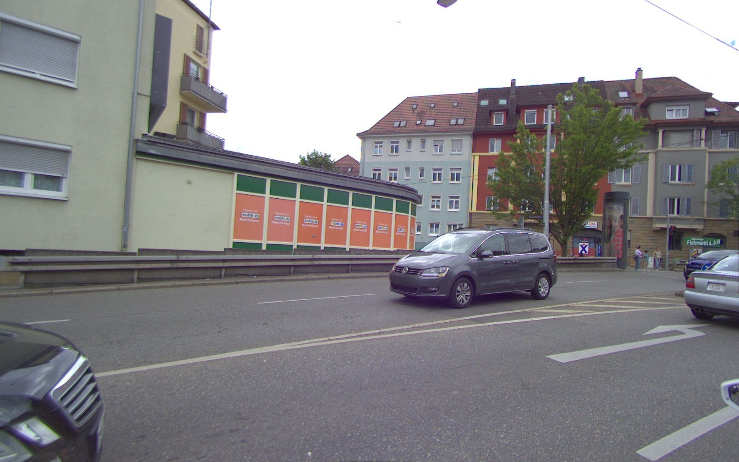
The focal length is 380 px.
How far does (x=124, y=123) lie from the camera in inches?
429

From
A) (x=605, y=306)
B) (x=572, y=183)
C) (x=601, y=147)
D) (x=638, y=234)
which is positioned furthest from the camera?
(x=638, y=234)

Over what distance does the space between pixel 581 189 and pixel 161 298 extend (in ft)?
71.7

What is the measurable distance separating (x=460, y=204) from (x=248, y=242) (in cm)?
3549

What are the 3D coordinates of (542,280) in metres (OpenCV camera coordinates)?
(4.28, 1.14, 9.55)

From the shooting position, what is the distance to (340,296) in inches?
323

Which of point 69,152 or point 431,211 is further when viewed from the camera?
point 431,211

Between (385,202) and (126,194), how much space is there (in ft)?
31.8

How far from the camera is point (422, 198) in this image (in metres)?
46.5

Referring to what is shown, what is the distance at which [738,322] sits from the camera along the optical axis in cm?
697

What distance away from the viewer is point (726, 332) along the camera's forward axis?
630 centimetres

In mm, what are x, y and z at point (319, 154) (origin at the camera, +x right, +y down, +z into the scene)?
(-6868, -9953, 49463)

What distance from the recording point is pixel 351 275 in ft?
40.9

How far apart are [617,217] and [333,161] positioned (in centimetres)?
3566

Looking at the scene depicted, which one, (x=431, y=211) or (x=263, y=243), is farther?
(x=431, y=211)

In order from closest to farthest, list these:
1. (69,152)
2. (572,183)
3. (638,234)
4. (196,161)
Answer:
(69,152)
(196,161)
(572,183)
(638,234)

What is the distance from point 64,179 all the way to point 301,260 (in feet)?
22.0

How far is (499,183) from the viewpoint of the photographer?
24165mm

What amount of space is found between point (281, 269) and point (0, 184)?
7.24 m

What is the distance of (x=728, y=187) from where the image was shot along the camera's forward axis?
33724 mm

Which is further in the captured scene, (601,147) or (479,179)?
(479,179)

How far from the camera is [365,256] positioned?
13727 millimetres

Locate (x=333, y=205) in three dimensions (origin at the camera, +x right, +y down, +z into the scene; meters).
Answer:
(-1.54, -1.07, 15.11)
